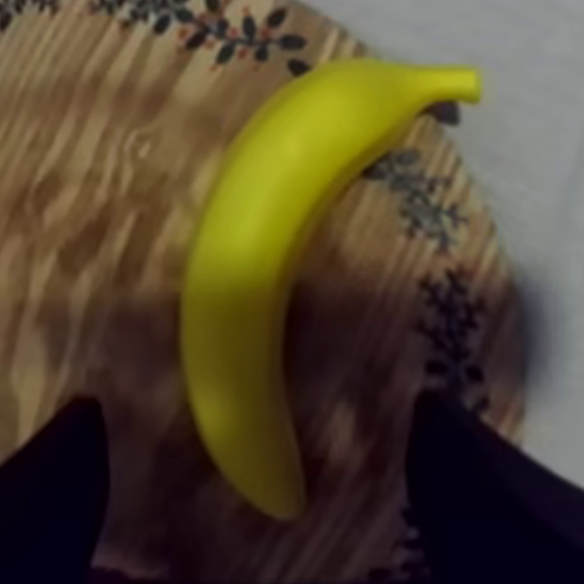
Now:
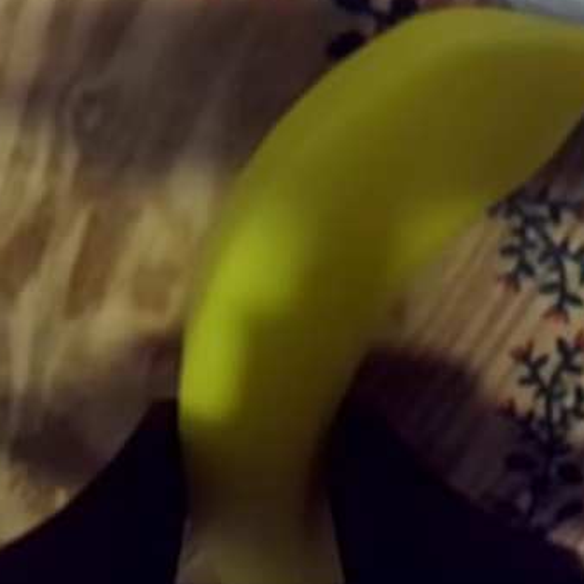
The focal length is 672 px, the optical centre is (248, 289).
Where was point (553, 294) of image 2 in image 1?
[437, 238]
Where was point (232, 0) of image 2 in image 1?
[233, 76]
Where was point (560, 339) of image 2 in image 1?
[447, 269]
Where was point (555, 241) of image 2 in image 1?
[433, 203]
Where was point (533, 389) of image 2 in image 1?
[435, 308]
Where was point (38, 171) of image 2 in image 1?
[104, 187]
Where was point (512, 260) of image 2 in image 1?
[408, 218]
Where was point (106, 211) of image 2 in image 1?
[148, 211]
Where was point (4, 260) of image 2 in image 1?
[71, 249]
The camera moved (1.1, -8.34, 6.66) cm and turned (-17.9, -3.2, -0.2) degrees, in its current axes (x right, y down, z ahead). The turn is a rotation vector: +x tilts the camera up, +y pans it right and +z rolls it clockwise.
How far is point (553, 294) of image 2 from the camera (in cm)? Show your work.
In image 1: (437, 238)
Lens distortion: too large to triangulate
Estimated depth ≈ 13.4 cm
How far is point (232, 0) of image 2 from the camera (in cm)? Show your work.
In image 1: (233, 76)
Lens distortion: too large to triangulate
Estimated depth ≈ 13.2 cm
